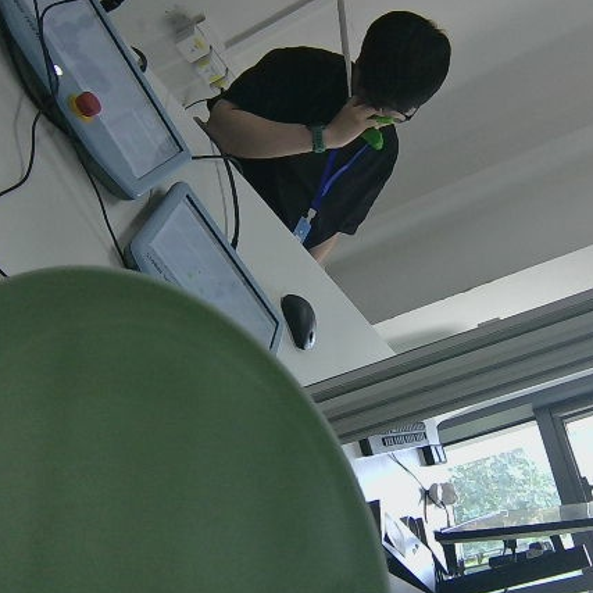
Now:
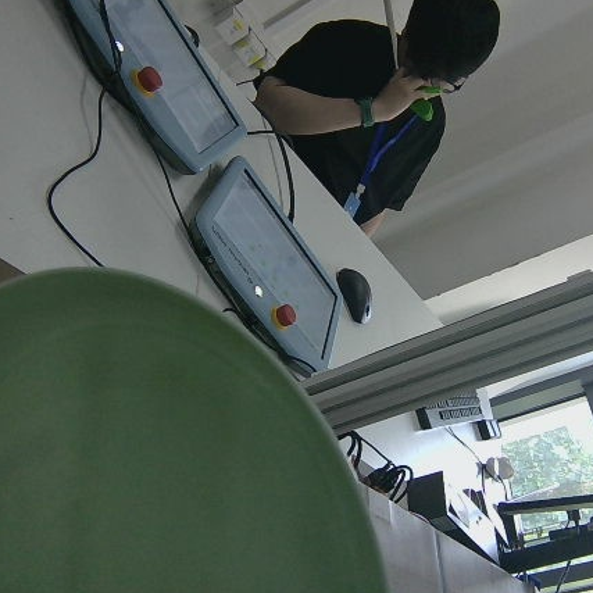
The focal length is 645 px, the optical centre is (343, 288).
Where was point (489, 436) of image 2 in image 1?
[434, 462]
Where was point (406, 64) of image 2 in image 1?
[358, 93]
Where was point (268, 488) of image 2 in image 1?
[99, 561]
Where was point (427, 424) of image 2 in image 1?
[368, 450]
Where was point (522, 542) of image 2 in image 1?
[463, 568]
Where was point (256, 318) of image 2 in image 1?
hidden
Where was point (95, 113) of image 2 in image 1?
[28, 136]
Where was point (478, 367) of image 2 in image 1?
[391, 408]
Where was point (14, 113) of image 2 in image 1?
out of view
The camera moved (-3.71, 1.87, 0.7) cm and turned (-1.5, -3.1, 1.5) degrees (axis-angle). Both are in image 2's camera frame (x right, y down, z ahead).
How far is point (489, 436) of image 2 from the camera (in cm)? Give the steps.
Match in image 1: (434, 462)
Lens distortion: small
With the camera's turn undone = (434, 462) rotated by (1.5, 3.1, -1.5) degrees = (474, 443)
Parallax in x = 474 - 489 = -15 px
Pixels from centre = 474 - 343 = 131 px
Depth = (focal length · move right - pixels from centre · move ahead) / parallax = (645 · (-3.71) - 131 · 0.7) / (-15) = (-2392.95 - 91.7) / (-15) = -2484.65 / (-15) = 165.6 cm
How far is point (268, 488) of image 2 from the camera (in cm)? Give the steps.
Match in image 1: (99, 561)
Lens distortion: small
With the camera's turn undone = (99, 561) rotated by (1.5, 3.1, -1.5) degrees = (147, 542)
Parallax in x = 147 - 268 = -121 px
Pixels from centre = 147 - 343 = -196 px
Depth = (focal length · move right - pixels from centre · move ahead) / parallax = (645 · (-3.71) - (-196) · 0.7) / (-121) = (-2392.95 - (-137.2)) / (-121) = -2255.75 / (-121) = 18.6 cm
